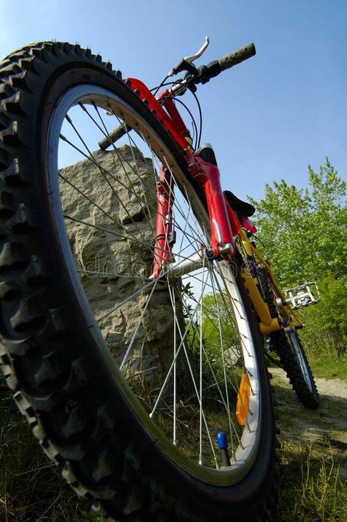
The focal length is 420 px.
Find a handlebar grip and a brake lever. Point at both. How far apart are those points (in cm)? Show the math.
Handlebar grip: at (237, 56), depth ≈ 114.2 cm
Brake lever: at (189, 61), depth ≈ 116.1 cm
Gap in the image plane ≈ 12.9 cm
Depth gap = 116.1 - 114.2 = 1.9 cm
Total distance = sqrt(gap in the image plane^2 + depth gap^2) = sqrt(12.9^2 + 1.9^2) = 13.0 cm
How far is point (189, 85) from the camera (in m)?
1.167
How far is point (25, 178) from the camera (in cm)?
50.7
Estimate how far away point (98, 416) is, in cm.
47.4
